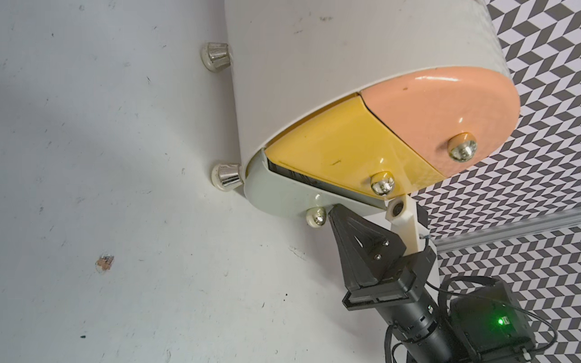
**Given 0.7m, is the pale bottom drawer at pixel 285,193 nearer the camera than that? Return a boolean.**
true

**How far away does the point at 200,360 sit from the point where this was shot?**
about 0.243m

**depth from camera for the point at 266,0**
about 0.239m

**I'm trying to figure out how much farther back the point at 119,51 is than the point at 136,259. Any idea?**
about 0.048m

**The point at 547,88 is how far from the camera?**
about 0.500m

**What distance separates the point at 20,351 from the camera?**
about 0.173m

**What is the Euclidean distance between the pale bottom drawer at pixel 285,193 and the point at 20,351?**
about 0.192m

